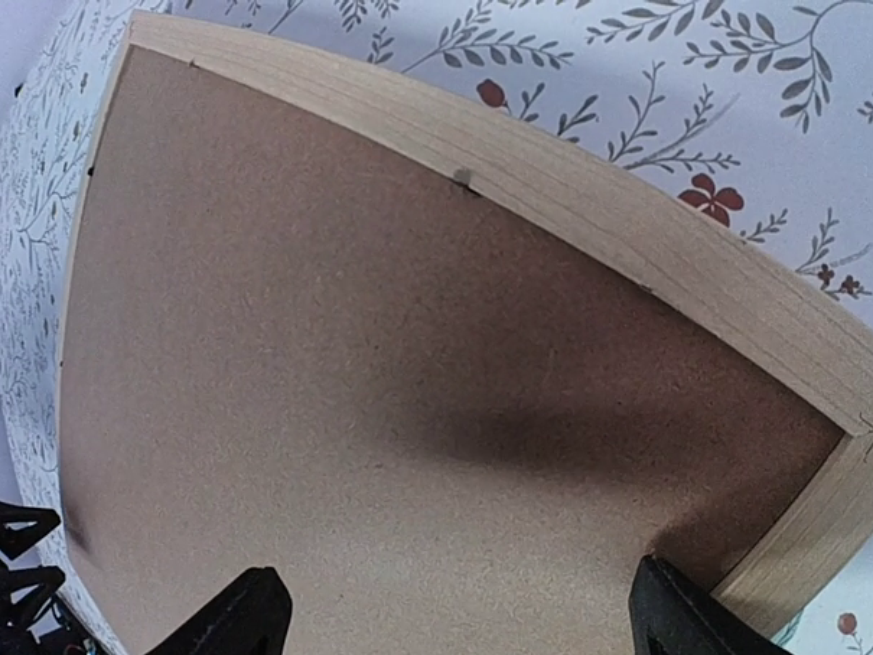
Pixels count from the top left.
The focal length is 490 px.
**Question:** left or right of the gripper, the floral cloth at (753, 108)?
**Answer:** Right

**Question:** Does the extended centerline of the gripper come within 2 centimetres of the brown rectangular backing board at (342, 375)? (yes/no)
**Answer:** No

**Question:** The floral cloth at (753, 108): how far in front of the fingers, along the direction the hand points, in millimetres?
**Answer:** 42 millimetres

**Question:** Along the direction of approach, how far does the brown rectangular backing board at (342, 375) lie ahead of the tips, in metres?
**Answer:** 0.05 metres

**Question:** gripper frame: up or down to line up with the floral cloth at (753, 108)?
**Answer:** Up

